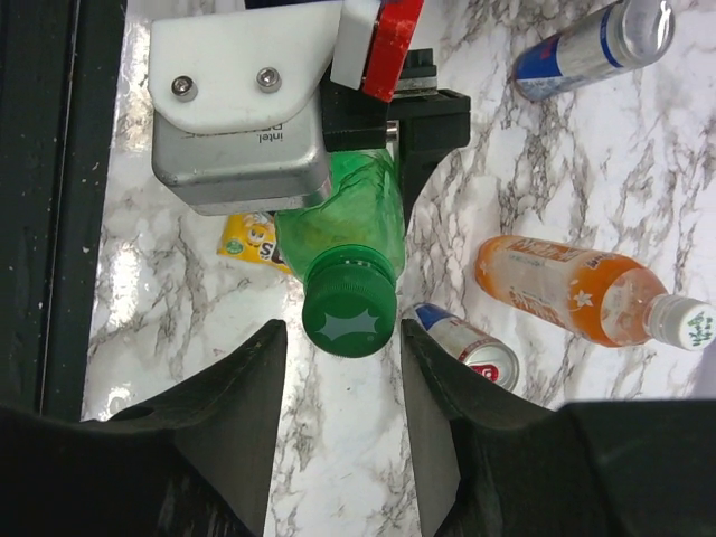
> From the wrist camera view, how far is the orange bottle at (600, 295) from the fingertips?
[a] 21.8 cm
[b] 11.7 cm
[a]
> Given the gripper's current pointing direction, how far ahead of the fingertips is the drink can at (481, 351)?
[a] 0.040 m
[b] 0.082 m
[b]
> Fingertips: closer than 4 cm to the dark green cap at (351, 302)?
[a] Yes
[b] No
[a]
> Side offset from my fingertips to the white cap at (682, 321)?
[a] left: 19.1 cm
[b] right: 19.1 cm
[b]
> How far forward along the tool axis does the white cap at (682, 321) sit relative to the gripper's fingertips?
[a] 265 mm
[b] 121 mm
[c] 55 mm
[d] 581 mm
[c]
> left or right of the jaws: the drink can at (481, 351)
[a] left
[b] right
[b]
